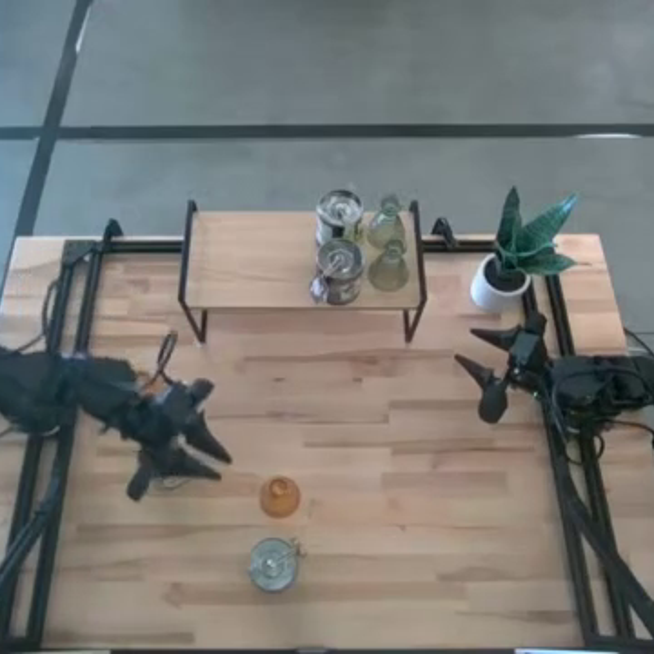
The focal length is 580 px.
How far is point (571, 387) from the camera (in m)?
0.78
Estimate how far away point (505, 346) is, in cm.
94.6
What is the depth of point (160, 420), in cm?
70.7
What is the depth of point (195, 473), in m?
0.75
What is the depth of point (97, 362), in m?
0.69
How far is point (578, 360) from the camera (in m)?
0.79
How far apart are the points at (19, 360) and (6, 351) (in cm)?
2.0
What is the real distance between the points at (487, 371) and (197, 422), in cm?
45.2
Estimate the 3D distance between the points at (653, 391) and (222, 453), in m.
0.61
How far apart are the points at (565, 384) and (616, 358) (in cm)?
12.2
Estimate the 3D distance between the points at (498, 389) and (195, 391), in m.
0.45
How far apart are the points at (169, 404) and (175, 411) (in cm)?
1.1
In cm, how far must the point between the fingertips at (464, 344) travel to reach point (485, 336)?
3.7
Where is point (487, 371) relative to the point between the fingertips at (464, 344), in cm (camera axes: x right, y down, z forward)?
2.0, 4.1, -5.8
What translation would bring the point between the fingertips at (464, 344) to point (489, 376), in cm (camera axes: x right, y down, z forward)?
1.8, 4.8, -7.0
